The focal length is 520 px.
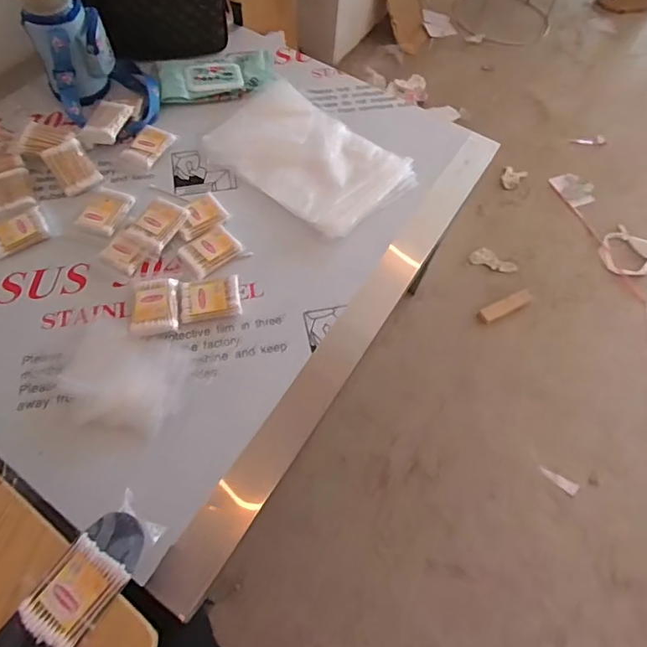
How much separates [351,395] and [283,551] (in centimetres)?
30.9

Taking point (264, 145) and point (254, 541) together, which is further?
point (254, 541)

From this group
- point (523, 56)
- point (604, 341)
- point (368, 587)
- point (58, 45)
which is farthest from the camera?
point (523, 56)

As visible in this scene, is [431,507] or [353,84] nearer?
[353,84]

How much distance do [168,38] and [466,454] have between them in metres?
0.977

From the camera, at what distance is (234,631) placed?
2.836ft

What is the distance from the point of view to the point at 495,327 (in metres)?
1.211

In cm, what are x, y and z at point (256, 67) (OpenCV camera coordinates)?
(-11.6, -44.7, 84.8)

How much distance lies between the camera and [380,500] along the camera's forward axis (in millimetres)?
1024

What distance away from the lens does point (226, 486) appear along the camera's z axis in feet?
1.835

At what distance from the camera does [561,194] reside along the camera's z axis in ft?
4.704

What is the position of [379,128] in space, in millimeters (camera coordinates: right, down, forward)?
(93, -326, 831)

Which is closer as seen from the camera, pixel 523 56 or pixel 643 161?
pixel 643 161

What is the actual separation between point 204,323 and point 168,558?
0.254 metres

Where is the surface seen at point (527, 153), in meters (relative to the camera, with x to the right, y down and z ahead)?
(0.600, -0.503, 1.497)

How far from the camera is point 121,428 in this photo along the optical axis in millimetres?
575

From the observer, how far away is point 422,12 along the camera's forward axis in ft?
5.558

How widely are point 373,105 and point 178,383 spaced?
57.3 centimetres

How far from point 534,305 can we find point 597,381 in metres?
0.206

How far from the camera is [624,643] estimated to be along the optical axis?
0.953 meters

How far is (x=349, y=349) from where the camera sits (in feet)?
2.142

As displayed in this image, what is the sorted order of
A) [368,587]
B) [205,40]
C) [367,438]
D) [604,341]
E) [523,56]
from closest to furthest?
[205,40] < [368,587] < [367,438] < [604,341] < [523,56]

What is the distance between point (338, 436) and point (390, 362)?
0.199 m
